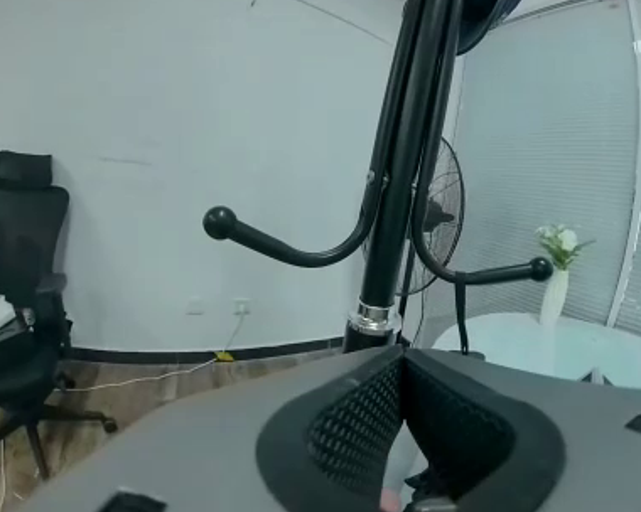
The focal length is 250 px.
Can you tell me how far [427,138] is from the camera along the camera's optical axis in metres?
0.18

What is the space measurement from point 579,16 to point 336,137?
64.02 inches

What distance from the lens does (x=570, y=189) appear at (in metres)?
0.77

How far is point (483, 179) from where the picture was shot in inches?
49.27

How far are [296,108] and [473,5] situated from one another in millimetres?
1355

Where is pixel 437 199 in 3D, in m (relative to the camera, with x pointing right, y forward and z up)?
(0.573, 1.148, 0.278)

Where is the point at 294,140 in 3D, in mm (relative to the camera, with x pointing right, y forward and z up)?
(-175, 1399, 645)

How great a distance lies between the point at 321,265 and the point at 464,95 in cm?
184.6

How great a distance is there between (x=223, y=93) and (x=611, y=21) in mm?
2081

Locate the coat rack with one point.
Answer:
(407, 157)

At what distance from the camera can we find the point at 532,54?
0.82 m

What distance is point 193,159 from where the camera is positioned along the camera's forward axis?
1.28 m

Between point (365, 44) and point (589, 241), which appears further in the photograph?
point (365, 44)

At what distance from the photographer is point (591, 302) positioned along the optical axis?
27.85 inches

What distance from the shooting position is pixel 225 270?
1.49 m

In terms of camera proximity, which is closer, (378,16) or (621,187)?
(621,187)

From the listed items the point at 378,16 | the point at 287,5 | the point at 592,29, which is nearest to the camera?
the point at 592,29

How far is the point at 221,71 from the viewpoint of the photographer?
1.18 m
